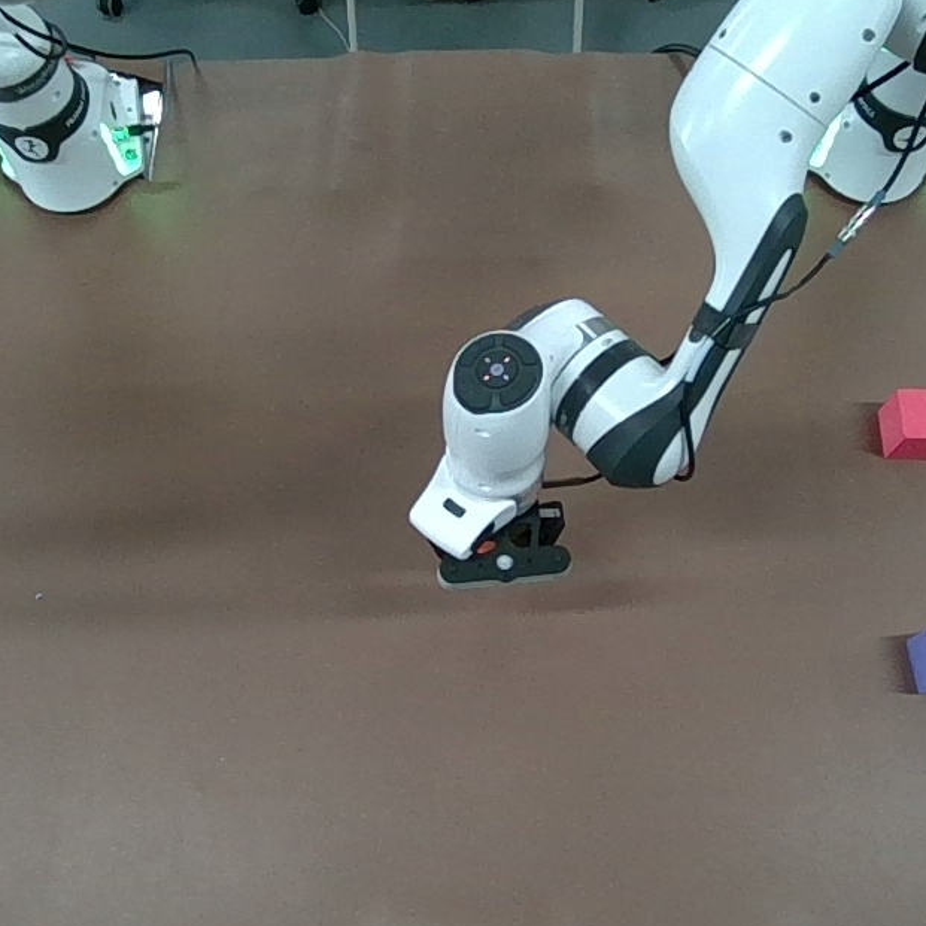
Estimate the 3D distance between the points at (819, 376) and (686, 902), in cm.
62.5
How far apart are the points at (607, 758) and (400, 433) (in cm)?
44.2
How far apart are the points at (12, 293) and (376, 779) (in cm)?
77.2
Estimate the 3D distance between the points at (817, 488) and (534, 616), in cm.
36.3
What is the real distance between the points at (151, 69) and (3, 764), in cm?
93.5
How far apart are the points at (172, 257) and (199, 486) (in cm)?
32.8
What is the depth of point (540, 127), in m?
1.32
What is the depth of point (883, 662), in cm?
107.0
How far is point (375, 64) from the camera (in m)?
1.35
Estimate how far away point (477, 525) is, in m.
0.85
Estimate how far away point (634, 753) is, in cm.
103.6
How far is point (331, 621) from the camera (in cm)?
109.4
